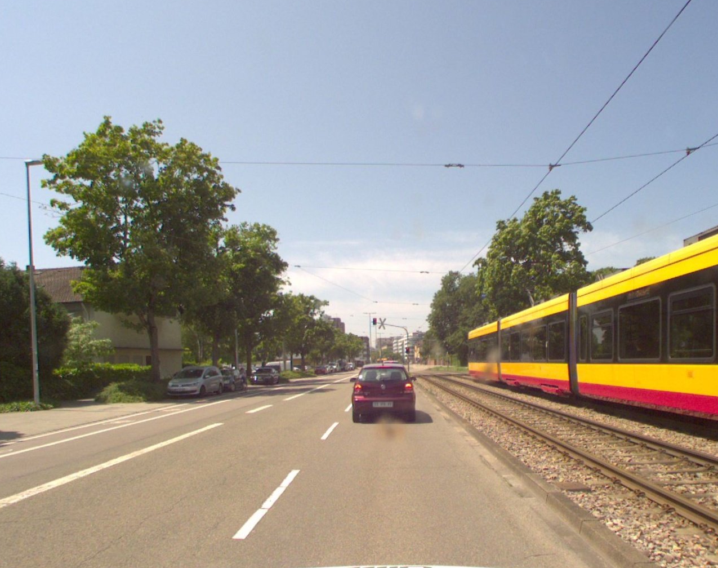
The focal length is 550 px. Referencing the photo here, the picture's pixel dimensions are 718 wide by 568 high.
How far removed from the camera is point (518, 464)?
22.8ft

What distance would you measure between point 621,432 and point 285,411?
10440 millimetres

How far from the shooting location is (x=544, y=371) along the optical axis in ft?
60.7

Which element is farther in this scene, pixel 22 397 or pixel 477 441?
pixel 22 397

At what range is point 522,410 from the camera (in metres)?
15.6

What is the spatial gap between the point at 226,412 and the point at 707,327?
13.8 meters

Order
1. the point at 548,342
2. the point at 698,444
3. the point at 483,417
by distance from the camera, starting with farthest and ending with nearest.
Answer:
the point at 548,342 → the point at 483,417 → the point at 698,444

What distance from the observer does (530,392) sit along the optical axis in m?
22.6

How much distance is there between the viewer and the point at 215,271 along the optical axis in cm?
3505

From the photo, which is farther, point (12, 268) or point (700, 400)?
point (12, 268)

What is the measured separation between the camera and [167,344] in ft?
161

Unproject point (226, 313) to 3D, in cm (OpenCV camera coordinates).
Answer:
(-961, 225, 4017)

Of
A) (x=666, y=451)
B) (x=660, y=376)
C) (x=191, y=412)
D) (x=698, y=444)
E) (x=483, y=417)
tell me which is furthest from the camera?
(x=191, y=412)

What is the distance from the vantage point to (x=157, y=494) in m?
6.28

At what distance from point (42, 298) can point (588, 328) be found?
80.2 feet

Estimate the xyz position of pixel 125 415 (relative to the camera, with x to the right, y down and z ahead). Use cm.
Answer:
(-884, 495, 2058)

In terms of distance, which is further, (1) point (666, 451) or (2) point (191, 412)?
(2) point (191, 412)

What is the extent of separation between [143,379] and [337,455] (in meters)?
25.1

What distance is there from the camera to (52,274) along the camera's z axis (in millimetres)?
46909

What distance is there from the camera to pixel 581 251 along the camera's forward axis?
177 feet

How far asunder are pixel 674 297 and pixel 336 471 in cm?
708

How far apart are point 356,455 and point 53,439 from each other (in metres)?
9.06

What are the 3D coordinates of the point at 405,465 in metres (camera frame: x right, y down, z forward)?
(0.68, 2.62, 7.71)
